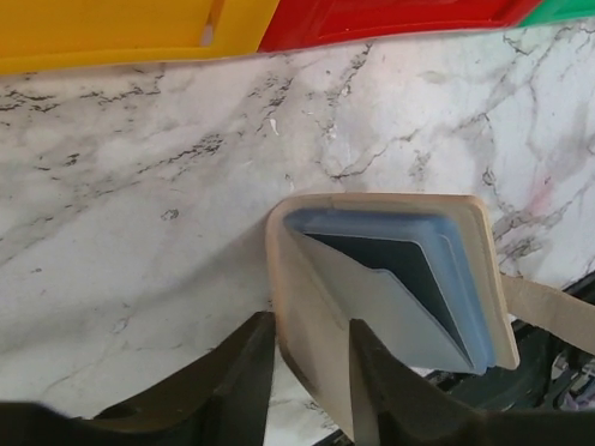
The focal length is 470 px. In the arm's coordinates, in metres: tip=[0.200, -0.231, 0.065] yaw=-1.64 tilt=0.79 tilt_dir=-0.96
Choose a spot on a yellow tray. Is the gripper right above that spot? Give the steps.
Yellow tray: pixel (2, 25)
Where the gripper would land: (227, 276)
Error right in the image ≈ -0.061 m
Error up in the image ≈ 0.084 m
Image right, in the arm's axes = (cos(yaw), sin(yaw)) = (cos(-1.64), sin(-1.64)) = (-0.069, -0.998)
Image up, in the arm's axes = (-sin(yaw), cos(yaw)) = (0.998, -0.069)
Move = error right × image right + error up × image up = -0.061 × (-0.069, -0.998) + 0.084 × (0.998, -0.069) = (0.088, 0.055) m
Goal = tip + move = (0.200, -0.231) + (0.088, 0.055) = (0.288, -0.176) m
Length of the move = √(0.088² + 0.055²) = 0.104 m
Lined up (within 0.02 m)? 0.104 ≥ 0.02, so no
